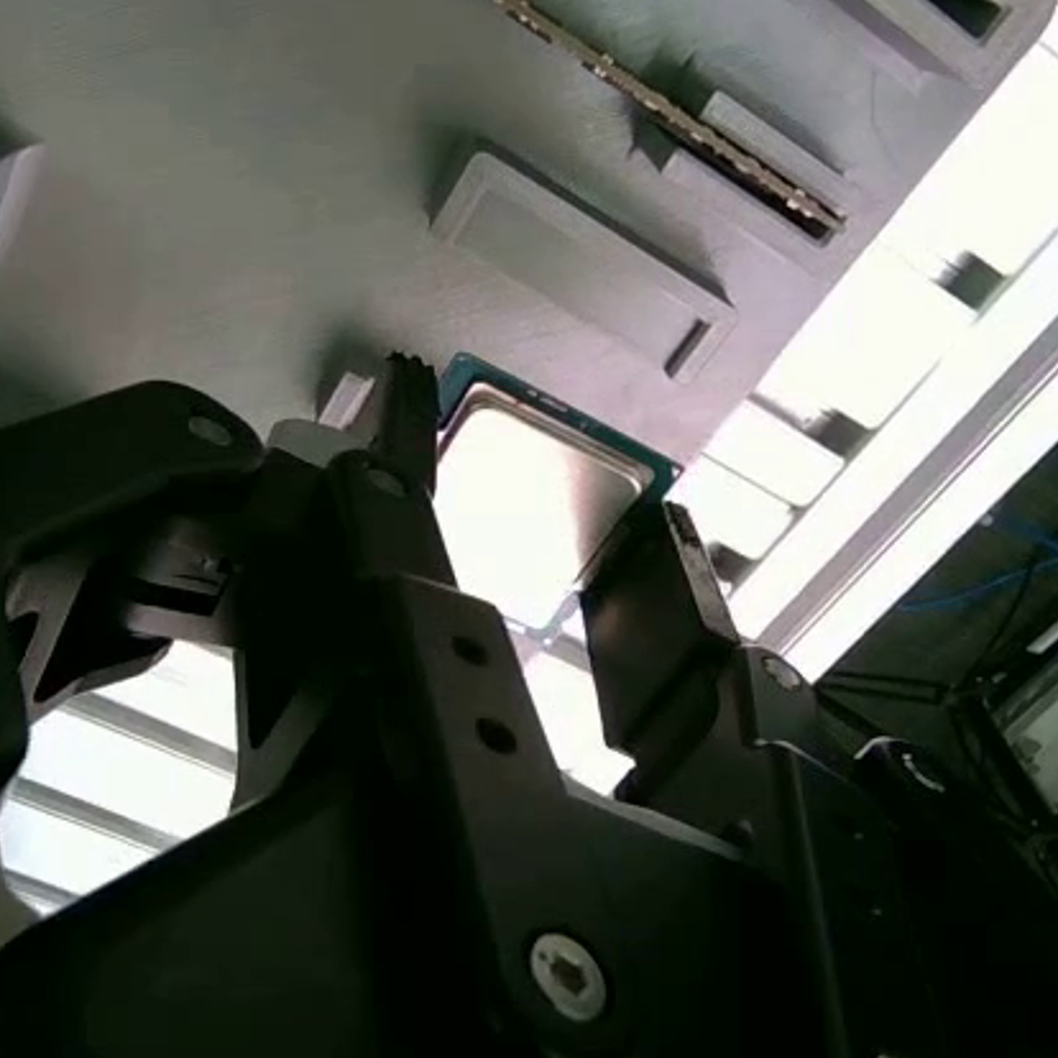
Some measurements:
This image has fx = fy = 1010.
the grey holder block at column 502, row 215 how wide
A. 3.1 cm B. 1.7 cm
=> B
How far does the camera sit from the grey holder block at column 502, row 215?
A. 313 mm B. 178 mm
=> B
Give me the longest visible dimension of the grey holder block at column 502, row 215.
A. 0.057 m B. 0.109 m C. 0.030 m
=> A
